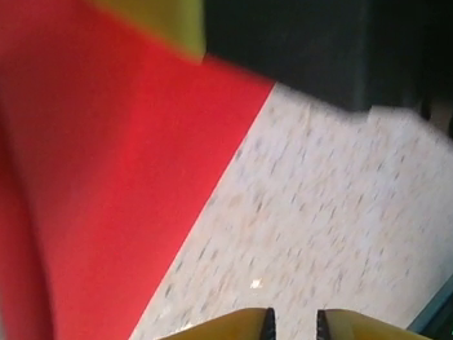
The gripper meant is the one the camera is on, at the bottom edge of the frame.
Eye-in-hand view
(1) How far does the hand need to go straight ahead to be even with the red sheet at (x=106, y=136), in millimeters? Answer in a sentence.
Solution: Along the tool axis, the red sheet at (x=106, y=136) sits beyond the tool tip by 47 mm.
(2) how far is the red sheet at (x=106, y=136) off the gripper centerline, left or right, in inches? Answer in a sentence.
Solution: Laterally, the red sheet at (x=106, y=136) lies away from the gripper tips by 1.9 in to the left.
